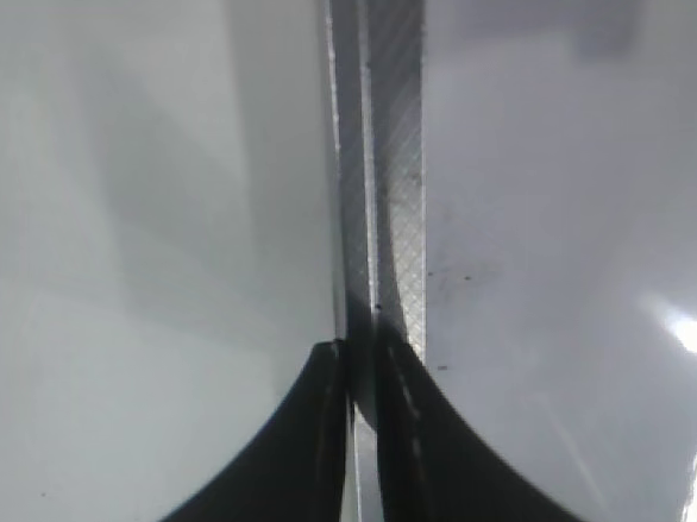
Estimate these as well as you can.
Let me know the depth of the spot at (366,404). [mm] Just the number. 126
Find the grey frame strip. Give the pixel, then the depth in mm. (394,145), 110 mm
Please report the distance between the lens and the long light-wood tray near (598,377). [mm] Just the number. not in this picture
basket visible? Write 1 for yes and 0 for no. 0
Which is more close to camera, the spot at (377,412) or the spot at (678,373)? spot at (377,412)
